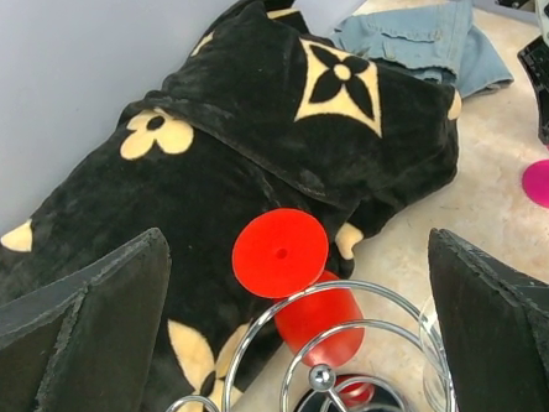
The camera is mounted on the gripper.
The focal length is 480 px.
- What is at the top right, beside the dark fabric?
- Folded blue denim
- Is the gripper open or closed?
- Open
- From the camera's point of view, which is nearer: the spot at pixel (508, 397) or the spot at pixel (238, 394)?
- The spot at pixel (508, 397).
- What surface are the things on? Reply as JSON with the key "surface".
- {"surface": "light beige, smooth surface"}
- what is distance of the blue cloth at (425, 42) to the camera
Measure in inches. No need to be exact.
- 30 inches.
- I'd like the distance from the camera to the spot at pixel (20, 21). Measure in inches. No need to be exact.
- 20 inches.
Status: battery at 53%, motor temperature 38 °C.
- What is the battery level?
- The battery is at 53%.
